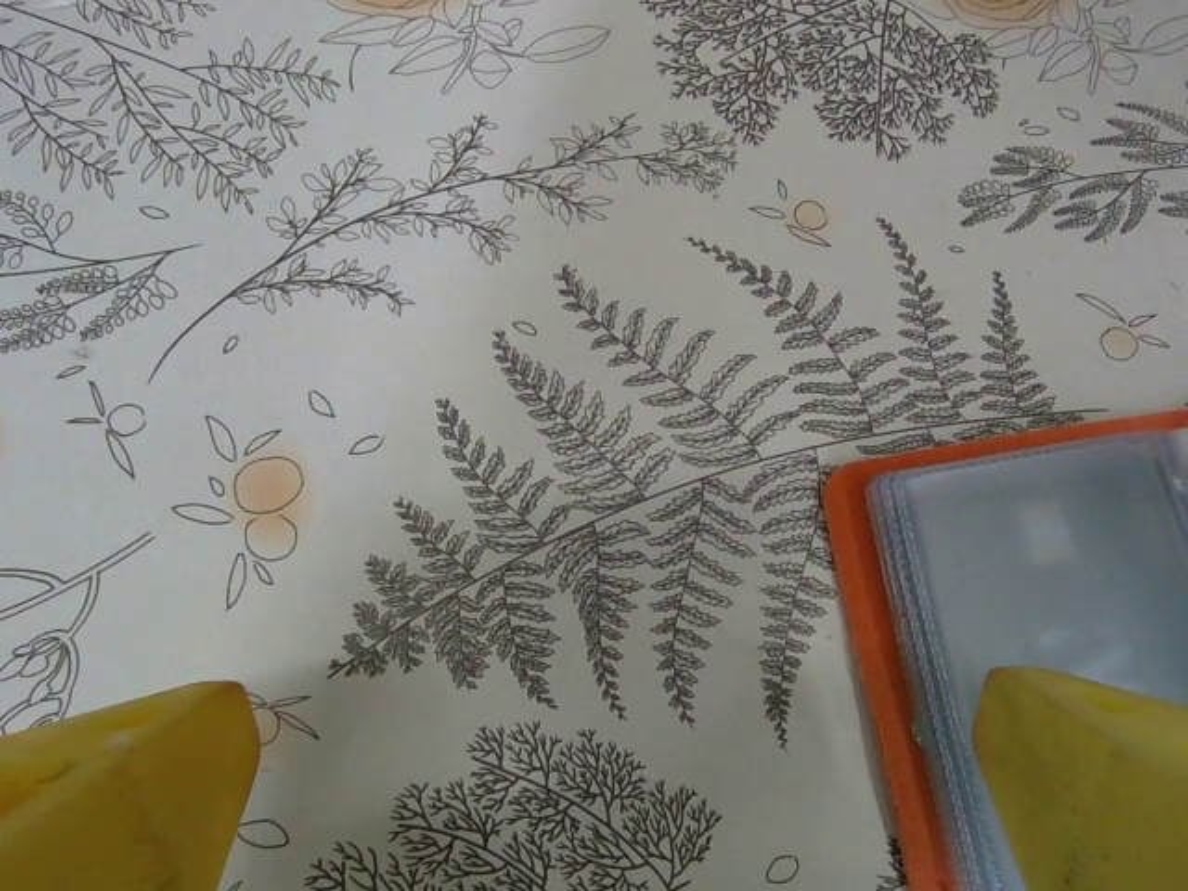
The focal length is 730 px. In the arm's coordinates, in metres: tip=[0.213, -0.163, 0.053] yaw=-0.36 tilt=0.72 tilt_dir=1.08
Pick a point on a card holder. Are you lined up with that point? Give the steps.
Card holder: at (1042, 557)
Going straight down, the gripper lands at: (588, 691)
Error right in the picture: about 0.083 m
Error up in the picture: about 0.023 m
Picture right, in the arm's axes = (cos(yaw), sin(yaw)) = (cos(-0.36), sin(-0.36)) = (0.936, -0.352)
Picture up, in the arm's axes = (-sin(yaw), cos(yaw)) = (0.352, 0.936)
Move = error right * picture right + error up * picture up = 0.083 * (0.936, -0.352) + 0.023 * (0.352, 0.936) = (0.086, -0.008) m
New position = tip + move = (0.213, -0.163) + (0.086, -0.008) = (0.299, -0.171) m
Length of the move = sqrt(0.086^2 + (-0.008)^2) = 0.086 m
Lined up (within 0.02 m)? 0.086 >= 0.02, so no
